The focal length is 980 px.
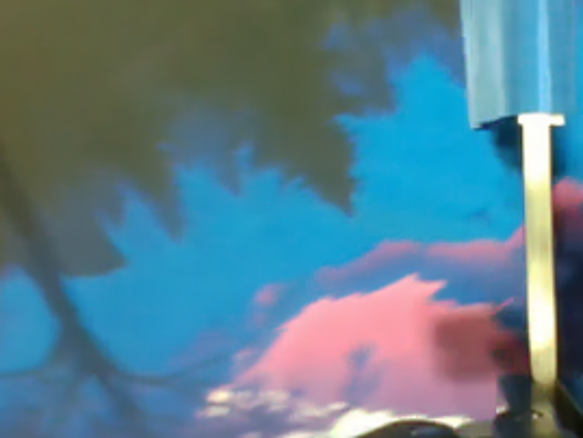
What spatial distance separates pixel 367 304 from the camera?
0.50 meters

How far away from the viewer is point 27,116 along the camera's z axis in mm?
506

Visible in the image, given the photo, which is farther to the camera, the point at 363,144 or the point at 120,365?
the point at 120,365

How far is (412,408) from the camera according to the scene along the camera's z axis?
50.1 cm

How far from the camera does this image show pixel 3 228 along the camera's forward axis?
20.35 inches

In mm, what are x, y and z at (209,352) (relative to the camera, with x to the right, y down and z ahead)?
(-42, 68, 512)

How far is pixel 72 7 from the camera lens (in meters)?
0.49

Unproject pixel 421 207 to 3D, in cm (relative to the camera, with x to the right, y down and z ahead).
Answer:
(6.5, -0.6, 48.5)

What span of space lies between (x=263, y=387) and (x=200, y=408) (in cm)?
3.5

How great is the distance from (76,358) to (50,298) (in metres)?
0.03

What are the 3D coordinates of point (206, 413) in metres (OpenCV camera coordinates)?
(-0.043, 0.100, 0.517)

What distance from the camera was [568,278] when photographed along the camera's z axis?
1.578ft

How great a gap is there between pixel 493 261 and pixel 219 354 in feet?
0.48

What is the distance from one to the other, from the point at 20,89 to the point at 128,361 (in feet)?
0.48

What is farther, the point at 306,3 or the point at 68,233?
the point at 68,233

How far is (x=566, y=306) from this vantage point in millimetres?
483

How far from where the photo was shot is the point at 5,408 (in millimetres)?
532

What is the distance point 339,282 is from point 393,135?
8.0 centimetres

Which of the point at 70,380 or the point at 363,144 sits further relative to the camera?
the point at 70,380

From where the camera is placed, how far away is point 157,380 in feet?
1.70

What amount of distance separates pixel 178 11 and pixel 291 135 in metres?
0.08
